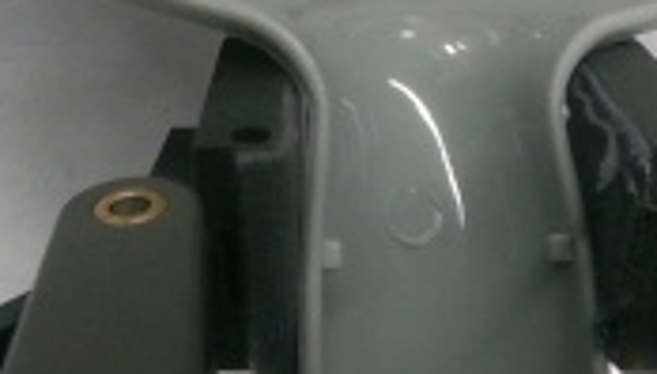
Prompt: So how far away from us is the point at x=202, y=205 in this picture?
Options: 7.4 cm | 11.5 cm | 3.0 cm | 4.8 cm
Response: 7.4 cm

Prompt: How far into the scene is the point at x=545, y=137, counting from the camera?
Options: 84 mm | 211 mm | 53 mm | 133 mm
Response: 84 mm

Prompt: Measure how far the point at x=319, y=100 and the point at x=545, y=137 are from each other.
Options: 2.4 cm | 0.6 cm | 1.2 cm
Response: 2.4 cm

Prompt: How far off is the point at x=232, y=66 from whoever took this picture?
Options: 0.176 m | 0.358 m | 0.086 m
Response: 0.086 m

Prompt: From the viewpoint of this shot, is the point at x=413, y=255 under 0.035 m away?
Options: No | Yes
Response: No

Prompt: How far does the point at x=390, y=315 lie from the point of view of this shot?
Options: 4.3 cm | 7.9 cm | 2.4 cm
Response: 7.9 cm

